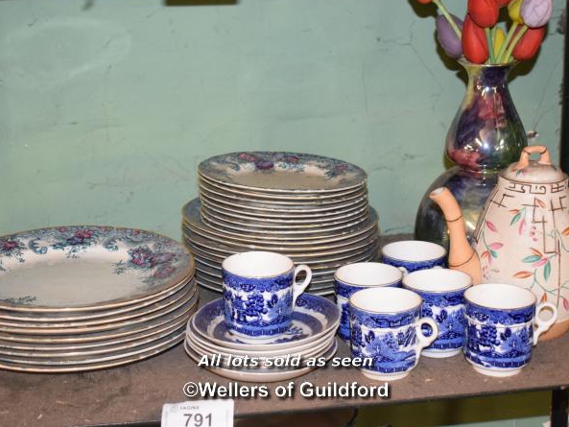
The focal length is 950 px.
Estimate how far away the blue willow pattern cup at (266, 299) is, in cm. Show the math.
Edges: (222, 278), (312, 278)
True size ≈ 11.1 cm
Apparent size = 312 - 222 = 90 px
Depth = focal length * true size / apparent size = 950 * 11.1 / 90 = 117.2 cm
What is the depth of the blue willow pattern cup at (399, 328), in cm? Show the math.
Edges: (393, 287), (393, 380)
True size ≈ 11.3 cm
Apparent size = 380 - 287 = 93 px
Depth = focal length * true size / apparent size = 950 * 11.3 / 93 = 115.4 cm
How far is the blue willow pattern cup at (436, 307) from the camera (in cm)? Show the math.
Edges: (436, 267), (436, 358)
True size ≈ 11.4 cm
Apparent size = 358 - 267 = 91 px
Depth = focal length * true size / apparent size = 950 * 11.4 / 91 = 119.0 cm
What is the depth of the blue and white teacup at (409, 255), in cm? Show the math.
Edges: (381, 260), (446, 251)
True size ≈ 9.2 cm
Apparent size = sqrt((446 - 381)^2 + (260 - 251)^2) = 66 px
Depth = focal length * true size / apparent size = 950 * 9.2 / 66 = 132.4 cm
